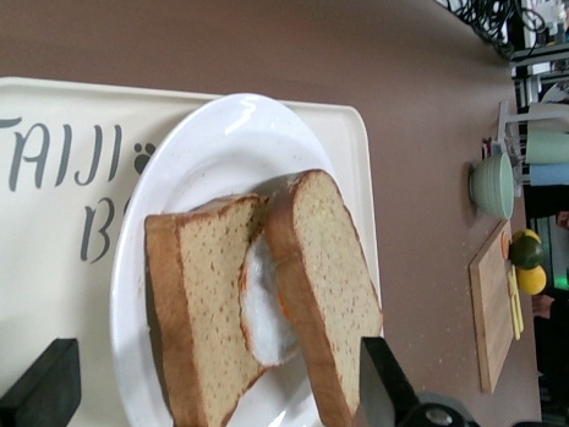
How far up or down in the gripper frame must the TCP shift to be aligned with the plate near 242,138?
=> The gripper should go 0.07 m up.
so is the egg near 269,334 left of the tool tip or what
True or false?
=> False.
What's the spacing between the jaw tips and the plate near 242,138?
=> About 0.16 m from the plate near 242,138.
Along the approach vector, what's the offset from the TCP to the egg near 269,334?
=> About 0.12 m.
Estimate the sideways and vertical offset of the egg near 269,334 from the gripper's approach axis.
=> Go 0.02 m right and 0.05 m down.
